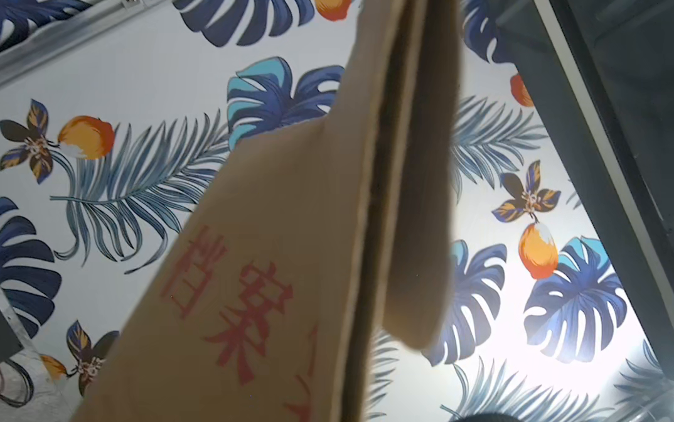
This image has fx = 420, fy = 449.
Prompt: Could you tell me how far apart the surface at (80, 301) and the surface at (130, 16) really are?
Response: approximately 455mm

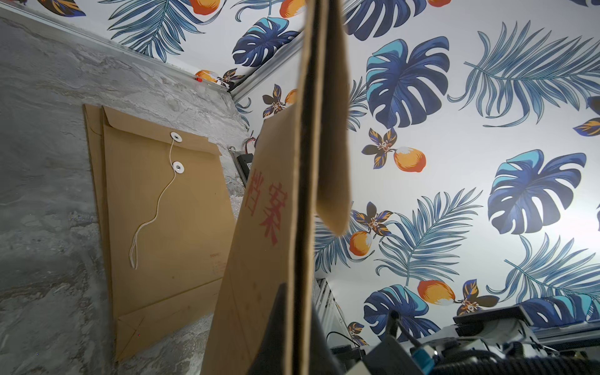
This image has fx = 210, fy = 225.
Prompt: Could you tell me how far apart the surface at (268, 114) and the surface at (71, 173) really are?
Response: approximately 599mm

